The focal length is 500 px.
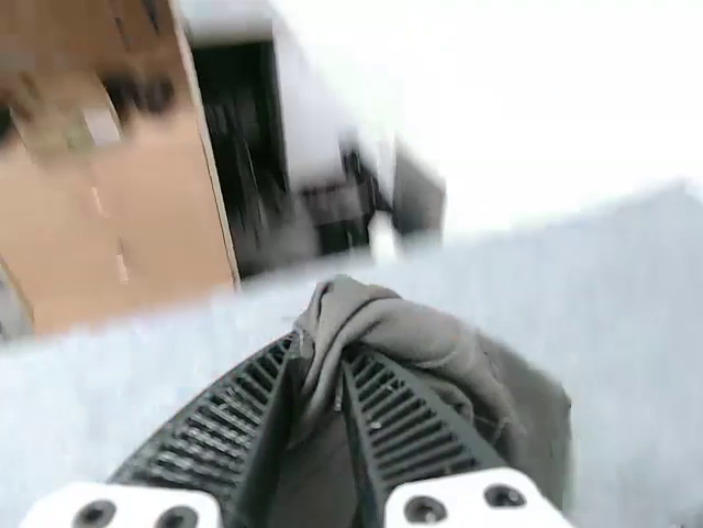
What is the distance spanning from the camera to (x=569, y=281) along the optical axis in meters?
0.642

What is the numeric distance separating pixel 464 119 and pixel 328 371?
107.8 centimetres

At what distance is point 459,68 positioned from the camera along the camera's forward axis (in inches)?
41.90

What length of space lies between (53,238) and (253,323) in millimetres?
895

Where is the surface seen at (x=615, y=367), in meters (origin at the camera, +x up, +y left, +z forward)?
(-0.113, -0.288, 0.519)

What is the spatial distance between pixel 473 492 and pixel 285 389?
51mm

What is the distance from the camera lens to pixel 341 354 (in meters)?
0.124

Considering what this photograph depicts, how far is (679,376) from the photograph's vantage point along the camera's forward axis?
50.2cm

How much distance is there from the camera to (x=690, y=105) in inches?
26.93

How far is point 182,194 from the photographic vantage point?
132.4 cm

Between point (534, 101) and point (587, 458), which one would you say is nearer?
point (587, 458)

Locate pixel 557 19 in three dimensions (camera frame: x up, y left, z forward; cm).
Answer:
(39.3, -36.1, 82.4)

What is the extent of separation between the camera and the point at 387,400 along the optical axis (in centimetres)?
10.2

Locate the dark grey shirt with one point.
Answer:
(439, 352)

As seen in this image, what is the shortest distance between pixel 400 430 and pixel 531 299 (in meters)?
0.574

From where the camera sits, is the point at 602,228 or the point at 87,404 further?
the point at 602,228

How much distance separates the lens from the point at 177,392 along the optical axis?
21.78 inches

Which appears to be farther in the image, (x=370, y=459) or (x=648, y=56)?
(x=648, y=56)
